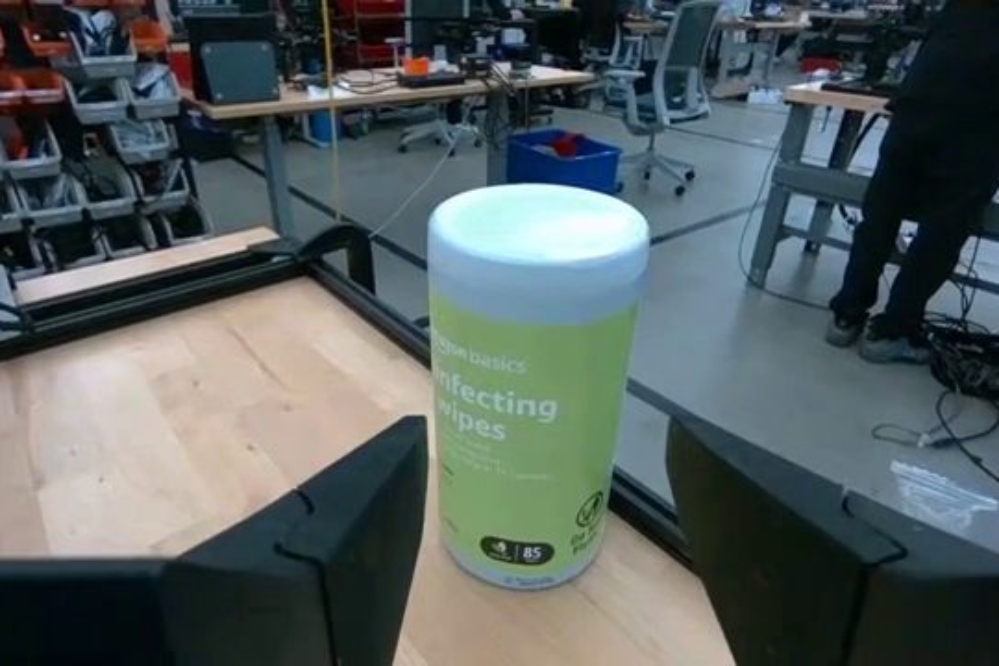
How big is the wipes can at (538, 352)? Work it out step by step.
Physical span ≈ 22.7 cm
Edge pixels: (538, 184), (538, 589)
Apparent span = 589 - 184 = 405 px
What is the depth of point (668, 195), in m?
3.622
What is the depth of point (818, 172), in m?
2.226
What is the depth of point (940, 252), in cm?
178.8
